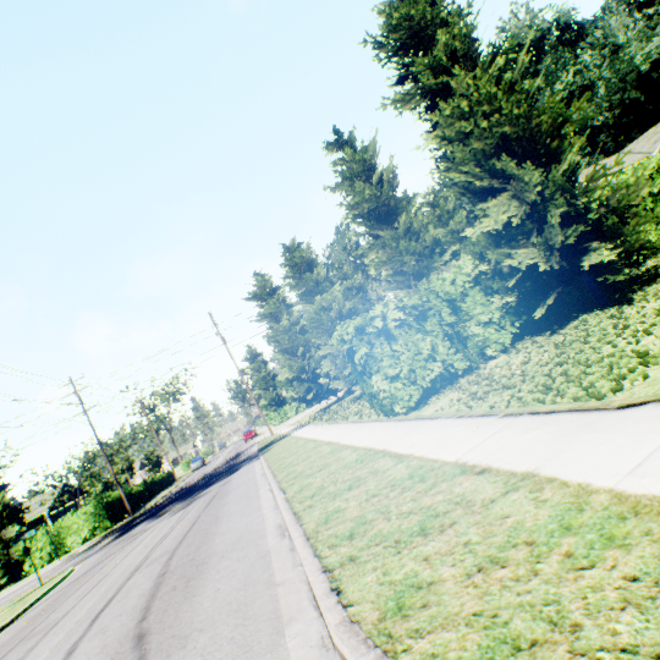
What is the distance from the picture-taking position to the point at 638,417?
342cm

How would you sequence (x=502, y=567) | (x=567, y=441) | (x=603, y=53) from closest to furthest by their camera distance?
1. (x=502, y=567)
2. (x=567, y=441)
3. (x=603, y=53)

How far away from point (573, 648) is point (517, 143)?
409 inches

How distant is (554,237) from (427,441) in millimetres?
5261

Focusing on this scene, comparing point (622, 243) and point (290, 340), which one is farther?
point (290, 340)

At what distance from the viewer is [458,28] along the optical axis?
29.0 feet

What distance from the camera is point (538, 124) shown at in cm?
881

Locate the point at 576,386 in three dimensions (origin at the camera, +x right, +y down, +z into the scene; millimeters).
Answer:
(3187, 732, 5072)

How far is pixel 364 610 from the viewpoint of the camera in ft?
9.47

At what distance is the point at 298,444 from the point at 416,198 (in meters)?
12.4

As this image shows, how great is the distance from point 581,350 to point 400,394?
13.4 feet

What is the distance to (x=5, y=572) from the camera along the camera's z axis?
28350mm

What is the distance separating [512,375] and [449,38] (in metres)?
8.11

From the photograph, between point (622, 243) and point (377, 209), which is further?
point (377, 209)

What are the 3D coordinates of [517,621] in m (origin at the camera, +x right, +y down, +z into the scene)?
(0.99, 1.53, 2.08)

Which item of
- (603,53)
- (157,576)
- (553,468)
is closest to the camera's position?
(553,468)

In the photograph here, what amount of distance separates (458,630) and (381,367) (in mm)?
7660

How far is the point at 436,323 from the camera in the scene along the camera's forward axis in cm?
1054

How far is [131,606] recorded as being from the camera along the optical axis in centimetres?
671

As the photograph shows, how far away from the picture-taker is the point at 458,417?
663 centimetres

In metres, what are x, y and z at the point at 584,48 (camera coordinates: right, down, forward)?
(36.80, -40.66, 55.96)

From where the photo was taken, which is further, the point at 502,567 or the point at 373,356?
the point at 373,356

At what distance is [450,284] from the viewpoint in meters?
10.9
